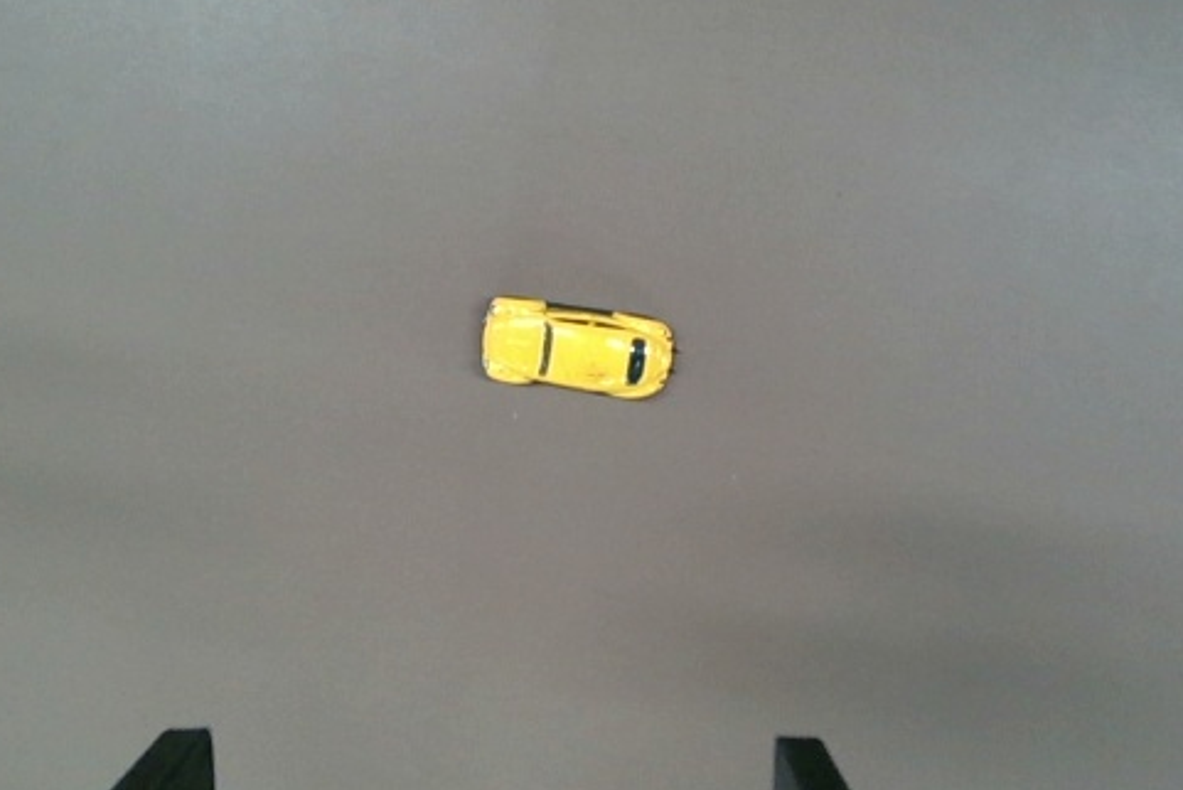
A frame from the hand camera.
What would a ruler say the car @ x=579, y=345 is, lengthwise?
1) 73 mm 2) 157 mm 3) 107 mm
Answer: 3)
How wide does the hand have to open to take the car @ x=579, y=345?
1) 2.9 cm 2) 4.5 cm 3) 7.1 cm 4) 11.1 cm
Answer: 2)
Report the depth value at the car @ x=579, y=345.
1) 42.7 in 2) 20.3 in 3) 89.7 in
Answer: 2)
